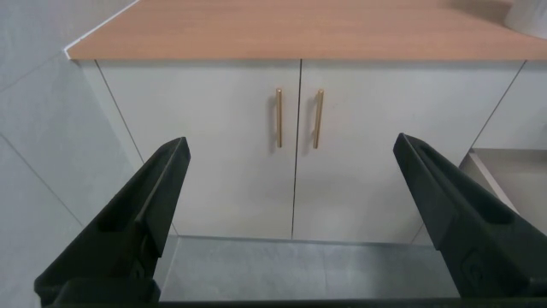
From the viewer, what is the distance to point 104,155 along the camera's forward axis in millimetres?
626

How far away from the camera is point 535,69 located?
0.488 m

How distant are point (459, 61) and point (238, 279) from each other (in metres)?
0.879

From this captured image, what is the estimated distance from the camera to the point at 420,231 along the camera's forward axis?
864 mm

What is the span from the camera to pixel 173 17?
65.3 cm

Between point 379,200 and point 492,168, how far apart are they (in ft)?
0.906

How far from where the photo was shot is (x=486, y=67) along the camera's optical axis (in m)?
0.488

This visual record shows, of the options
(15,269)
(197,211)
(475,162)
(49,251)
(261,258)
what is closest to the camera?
(15,269)

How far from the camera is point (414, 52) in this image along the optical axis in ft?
1.546

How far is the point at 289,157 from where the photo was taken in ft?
2.235

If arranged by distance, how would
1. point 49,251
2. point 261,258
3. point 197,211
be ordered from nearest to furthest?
point 49,251, point 197,211, point 261,258

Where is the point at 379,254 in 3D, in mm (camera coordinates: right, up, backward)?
(393, -353, -1005)

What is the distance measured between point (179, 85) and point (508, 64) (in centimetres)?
60.6

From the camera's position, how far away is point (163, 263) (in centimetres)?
94.2

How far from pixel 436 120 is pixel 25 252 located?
0.787 m

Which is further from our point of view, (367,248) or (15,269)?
(367,248)

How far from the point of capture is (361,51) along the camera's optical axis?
0.475 m

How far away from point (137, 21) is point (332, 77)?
1.531 ft

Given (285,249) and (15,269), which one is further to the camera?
(285,249)

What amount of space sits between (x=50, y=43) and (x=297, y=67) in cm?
43.3

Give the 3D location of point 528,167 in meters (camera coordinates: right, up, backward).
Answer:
(0.618, -0.024, -0.659)

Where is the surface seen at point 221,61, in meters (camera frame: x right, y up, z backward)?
(-0.092, 0.177, -0.511)

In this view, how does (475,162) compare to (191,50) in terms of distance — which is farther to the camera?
(475,162)
